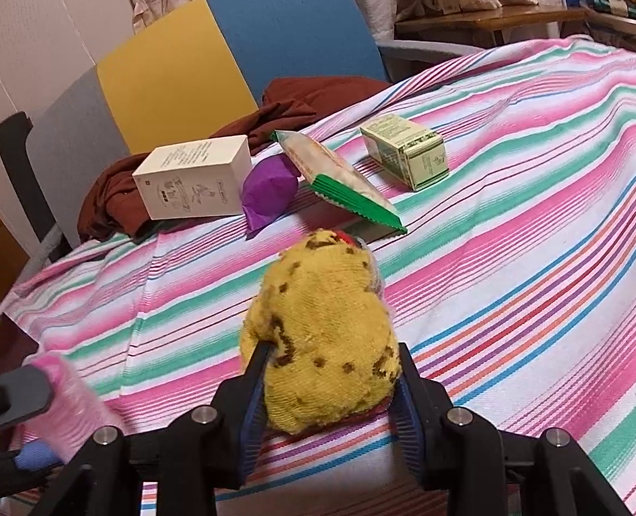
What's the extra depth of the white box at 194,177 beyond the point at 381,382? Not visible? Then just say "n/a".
16.2 centimeters

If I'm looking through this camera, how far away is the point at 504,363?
10.7 centimeters

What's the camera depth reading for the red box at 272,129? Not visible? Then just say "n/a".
n/a

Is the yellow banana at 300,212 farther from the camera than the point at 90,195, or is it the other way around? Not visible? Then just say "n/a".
n/a

